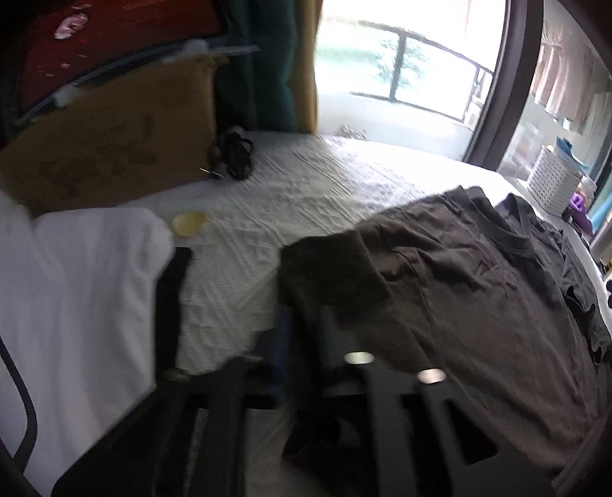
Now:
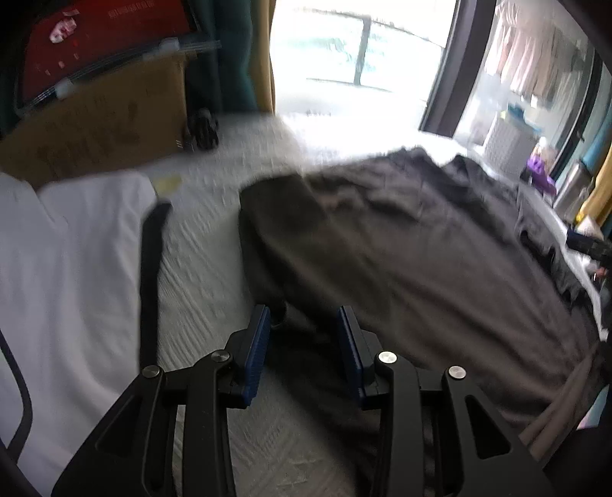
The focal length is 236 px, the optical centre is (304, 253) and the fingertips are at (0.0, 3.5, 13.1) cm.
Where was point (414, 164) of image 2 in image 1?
[471, 209]
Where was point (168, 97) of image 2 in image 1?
[191, 109]
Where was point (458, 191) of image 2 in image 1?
[515, 244]
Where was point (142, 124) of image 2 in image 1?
[159, 142]
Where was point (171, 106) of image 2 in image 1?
[196, 121]
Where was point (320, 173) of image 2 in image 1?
[376, 219]
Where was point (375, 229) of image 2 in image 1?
[436, 300]
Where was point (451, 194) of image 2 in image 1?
[507, 247]
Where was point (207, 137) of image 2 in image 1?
[238, 161]
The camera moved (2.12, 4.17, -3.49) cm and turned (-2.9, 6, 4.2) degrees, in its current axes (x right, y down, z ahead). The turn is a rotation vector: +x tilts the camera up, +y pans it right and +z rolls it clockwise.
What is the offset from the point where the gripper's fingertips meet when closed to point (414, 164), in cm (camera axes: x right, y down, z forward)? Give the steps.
Match in image 1: (471, 209)
Lens distortion: too large to triangulate
Depth by eye: about 27.4 cm
Right of the camera: about 14.7 cm
Down from the camera: about -11.9 cm
From the fingertips = (right, down, depth) - fingertips = (14.7, -11.9, 27.4) - (0.0, 3.5, 13.1) = (14.7, -15.4, 14.3) cm
Between the fingers? no
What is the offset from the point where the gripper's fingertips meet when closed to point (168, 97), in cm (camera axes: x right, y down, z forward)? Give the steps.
Match in image 1: (191, 109)
Lens distortion: too large to triangulate
Depth by eye: about 18.4 cm
Right of the camera: about -14.9 cm
Down from the camera: about -17.2 cm
From the fingertips = (right, down, depth) - fingertips = (-14.9, -17.2, 18.4) - (0.0, 3.5, 13.1) = (-14.9, -20.7, 5.3) cm
Between the fingers? no
